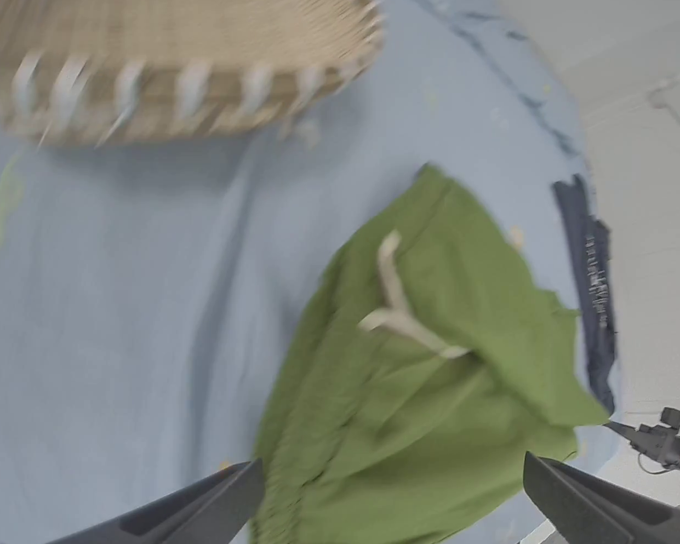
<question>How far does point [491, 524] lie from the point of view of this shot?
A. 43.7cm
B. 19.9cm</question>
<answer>B</answer>
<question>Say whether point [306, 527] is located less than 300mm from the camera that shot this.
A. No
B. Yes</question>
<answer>B</answer>
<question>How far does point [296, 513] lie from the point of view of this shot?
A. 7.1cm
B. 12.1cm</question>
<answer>B</answer>
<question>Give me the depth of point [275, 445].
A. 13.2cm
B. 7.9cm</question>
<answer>A</answer>
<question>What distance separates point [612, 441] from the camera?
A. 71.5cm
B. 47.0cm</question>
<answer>B</answer>
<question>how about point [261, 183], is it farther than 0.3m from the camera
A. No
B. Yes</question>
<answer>A</answer>
